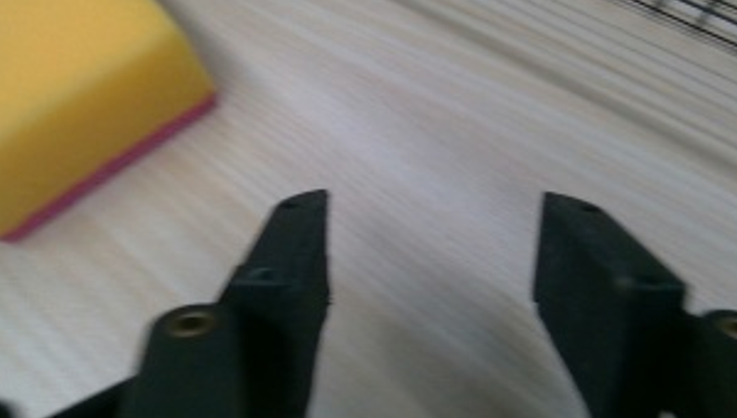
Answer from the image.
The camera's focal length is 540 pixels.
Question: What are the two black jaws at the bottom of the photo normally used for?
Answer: Gripping and picking up objects

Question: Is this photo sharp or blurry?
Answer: The photo is rather blurry and lacks fine detail.

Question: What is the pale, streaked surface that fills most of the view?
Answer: A wood-grain surface, like a tabletop

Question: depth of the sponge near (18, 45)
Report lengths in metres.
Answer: 0.134 metres

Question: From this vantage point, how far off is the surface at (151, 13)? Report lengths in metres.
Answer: 0.136 metres

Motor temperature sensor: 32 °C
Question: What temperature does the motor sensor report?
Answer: The motor sensor reports 32 °C.

